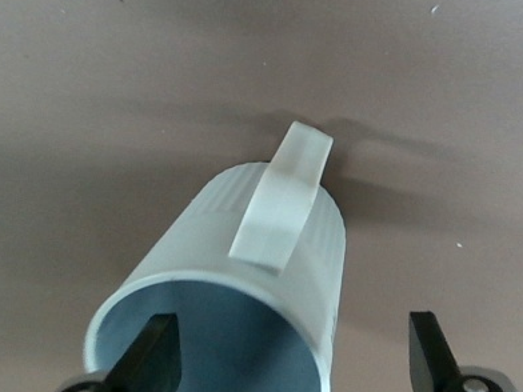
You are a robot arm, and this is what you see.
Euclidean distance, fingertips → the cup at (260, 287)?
About 33mm

